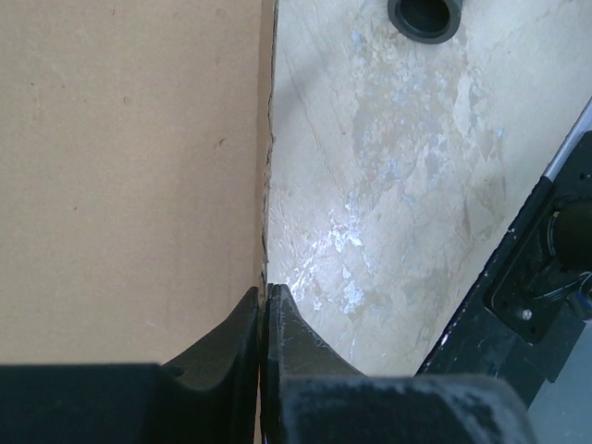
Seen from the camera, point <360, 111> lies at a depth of 30.4 cm.
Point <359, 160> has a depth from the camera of 30.4 cm.
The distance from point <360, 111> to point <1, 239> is 24.0 cm.
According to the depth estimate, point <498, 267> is 34.6 cm from the camera.
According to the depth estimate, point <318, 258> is 29.6 cm from the camera.
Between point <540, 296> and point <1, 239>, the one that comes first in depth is point <1, 239>.
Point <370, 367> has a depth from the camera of 31.2 cm.
